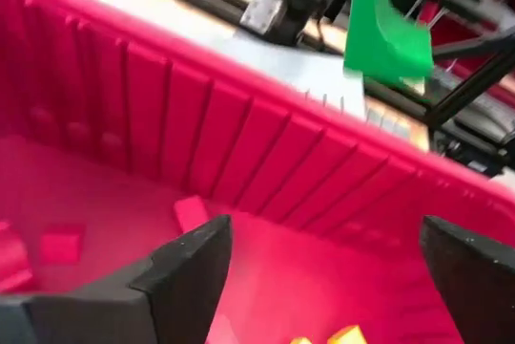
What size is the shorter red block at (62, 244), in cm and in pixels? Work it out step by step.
Actual size ≈ 3.7 cm
Edge pixels: (62, 225), (62, 263)
Size in the image = 263 − 225 = 38 px
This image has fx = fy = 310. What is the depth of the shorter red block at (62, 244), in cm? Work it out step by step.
Distance = focal length × actual size ÷ size in the image = 310 × 3.7 ÷ 38 = 30.2 cm
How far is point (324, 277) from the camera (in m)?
0.404
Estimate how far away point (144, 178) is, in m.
0.361
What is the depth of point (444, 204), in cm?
31.4
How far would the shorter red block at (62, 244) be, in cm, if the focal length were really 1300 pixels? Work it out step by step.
Distance = focal length × actual size ÷ size in the image = 1300 × 3.7 ÷ 38 = 126.6 cm
